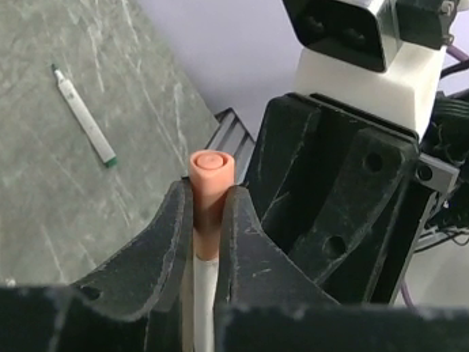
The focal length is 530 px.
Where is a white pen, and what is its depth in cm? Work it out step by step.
Location: (65, 86)
Edge pixels: (52, 65), (113, 164)
Size in the image = √((113 - 52)² + (164 - 65)²) = 116 px
Physical size ≈ 11.2 cm
Depth = focal length · physical size / size in the image = 530 · 11.2 / 116 = 51.2 cm
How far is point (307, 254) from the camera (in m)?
0.191
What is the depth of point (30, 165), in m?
0.438
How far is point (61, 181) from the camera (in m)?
0.459
